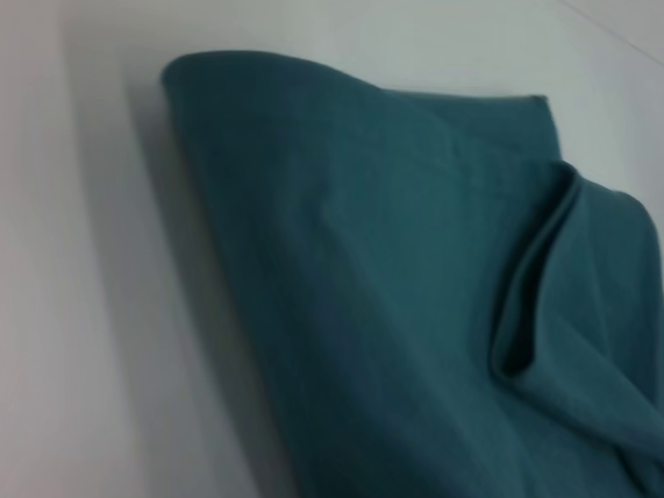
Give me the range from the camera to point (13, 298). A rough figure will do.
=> approx. 6 in
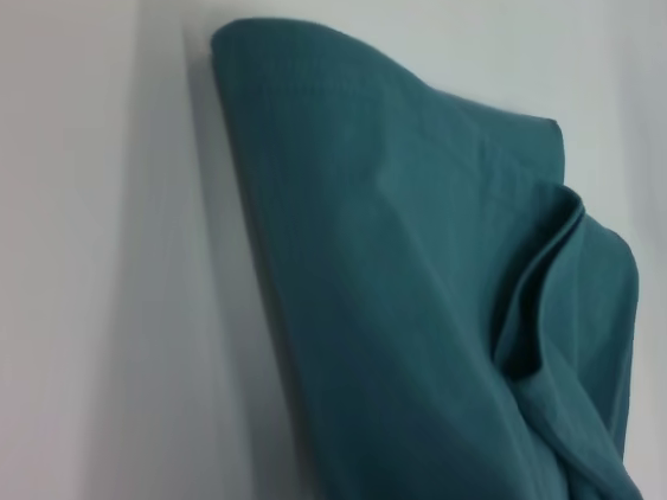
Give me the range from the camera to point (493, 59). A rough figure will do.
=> approx. 15 in
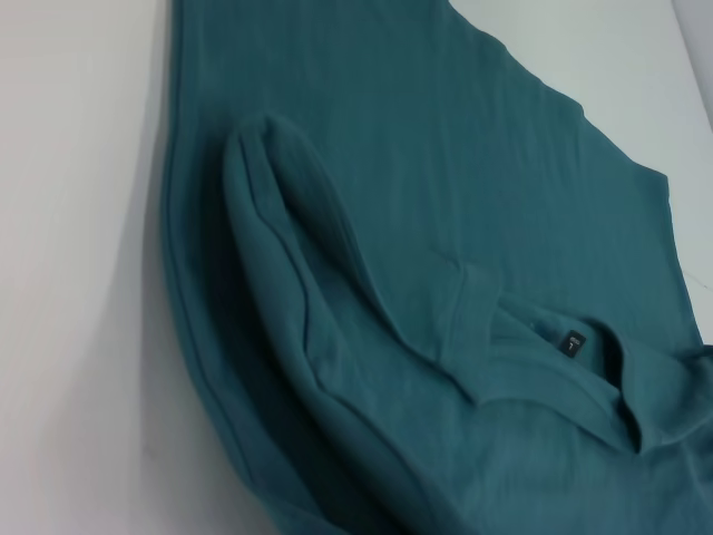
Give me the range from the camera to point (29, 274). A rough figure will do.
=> approx. 8 in
